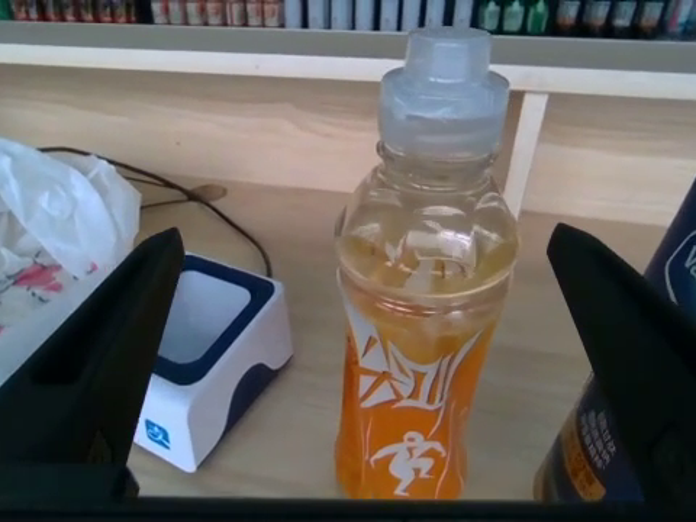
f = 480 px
**How far away does pixel (627, 313) sit from the point where this was shot (metres)? Format: JSON**
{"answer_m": 0.094}

**Range to pixel (3, 344) (metres)? Format: JSON**
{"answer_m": 0.308}

**Give me the depth of pixel (502, 238). Report lengths in metres. Format: JSON**
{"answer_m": 0.155}

**What distance separates pixel (139, 128) from the camera (metres)? Format: JSON**
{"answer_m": 0.582}

**depth from camera for pixel (458, 469)
Report lengths in metres. Format: JSON**
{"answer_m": 0.228}

**How much is the distance from pixel (225, 487) to pixel (3, 344) (metres)? Format: JSON**
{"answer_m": 0.181}

